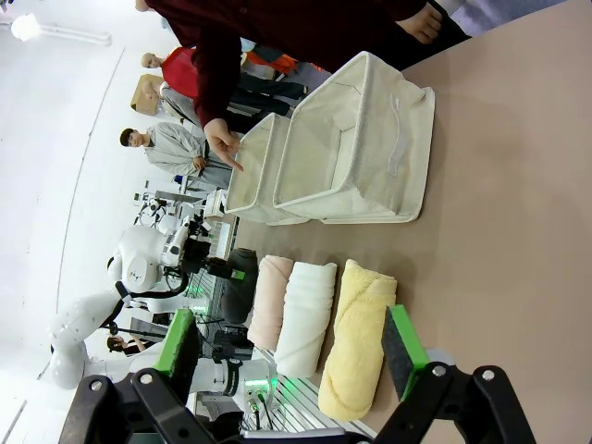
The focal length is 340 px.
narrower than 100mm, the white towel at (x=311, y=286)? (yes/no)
Yes.
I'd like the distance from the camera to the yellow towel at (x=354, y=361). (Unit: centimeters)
It's roughly 42.2cm from the lens.
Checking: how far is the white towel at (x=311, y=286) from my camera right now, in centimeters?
57.3cm.
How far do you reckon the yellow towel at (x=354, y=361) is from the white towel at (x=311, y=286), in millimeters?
178mm or so.
